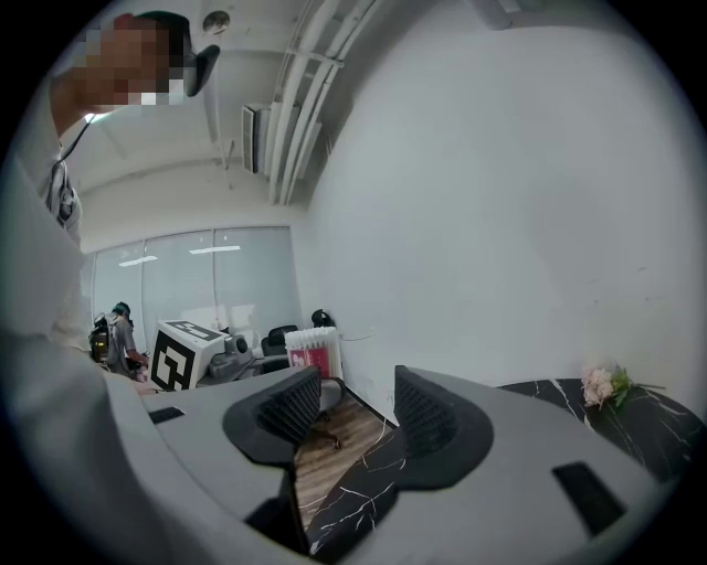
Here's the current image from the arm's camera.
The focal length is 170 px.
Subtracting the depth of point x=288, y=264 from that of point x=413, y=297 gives -1.55 m.
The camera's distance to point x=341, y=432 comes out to 1.34 m.
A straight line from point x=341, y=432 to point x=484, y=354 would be 1.58 m long.
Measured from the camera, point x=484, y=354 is 0.54 m away.
